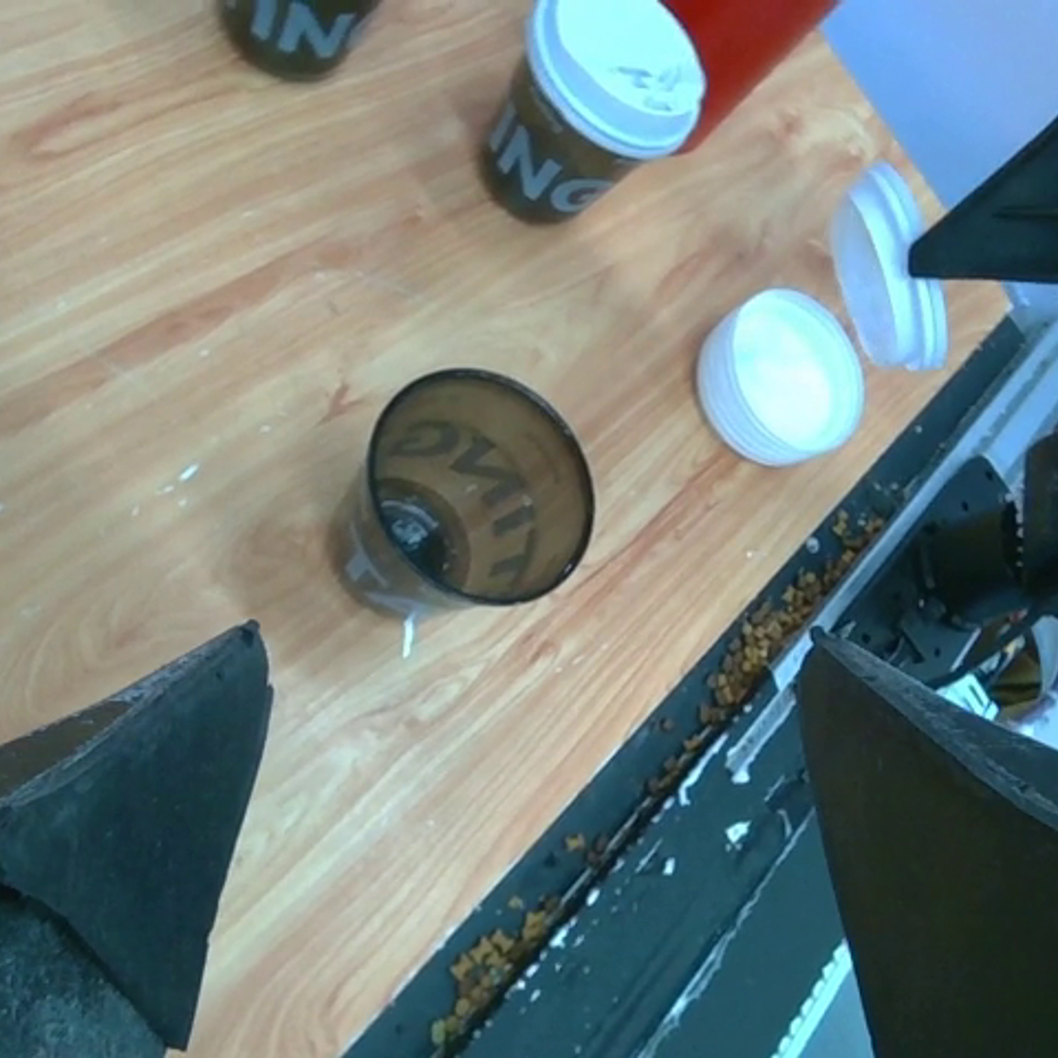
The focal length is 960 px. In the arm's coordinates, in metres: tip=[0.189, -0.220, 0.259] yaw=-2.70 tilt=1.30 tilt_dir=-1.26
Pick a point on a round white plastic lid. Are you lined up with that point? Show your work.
Round white plastic lid: pixel (781, 369)
Where the gripper would land if it went straight down: (234, 800)
Gap right in the picture ~ 0.250 m
Gap up in the picture ~ 0.236 m
Picture right, in the arm's axes = (cos(yaw), sin(yaw)) = (cos(-2.70), sin(-2.70)) = (-0.904, -0.427)
Picture up, in the arm's axes = (-sin(yaw), cos(yaw)) = (0.427, -0.904)
Move = gap right * picture right + gap up * picture up = 0.250 * (-0.904, -0.427) + 0.236 * (0.427, -0.904) = (-0.125, -0.320) m
New position = tip + move = (0.189, -0.220) + (-0.125, -0.320) = (0.064, -0.540) m
Distance to move = sqrt((-0.125)**2 + (-0.320)**2) = 0.344 m
Lined up (within 0.02 m)? 0.344 >= 0.02, so no
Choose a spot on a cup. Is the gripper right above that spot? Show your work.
Cup: pixel (598, 111)
Where the gripper would land if it went straight down: (234, 800)
Gap right in the picture ~ 0.100 m
Gap up in the picture ~ 0.288 m
Picture right, in the arm's axes = (cos(yaw), sin(yaw)) = (cos(-2.70), sin(-2.70)) = (-0.904, -0.427)
Picture up, in the arm's axes = (-sin(yaw), cos(yaw)) = (0.427, -0.904)
Move = gap right * picture right + gap up * picture up = 0.100 * (-0.904, -0.427) + 0.288 * (0.427, -0.904) = (0.033, -0.303) m
New position = tip + move = (0.189, -0.220) + (0.033, -0.303) = (0.222, -0.523) m
Distance to move = sqrt(0.033**2 + (-0.303)**2) = 0.305 m
Lined up (within 0.02 m)? 0.305 >= 0.02, so no
